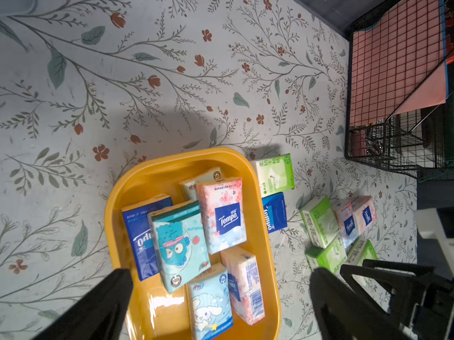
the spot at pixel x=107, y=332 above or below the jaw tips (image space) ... below
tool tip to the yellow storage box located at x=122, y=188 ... 11.6 cm
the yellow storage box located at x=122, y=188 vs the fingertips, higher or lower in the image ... higher
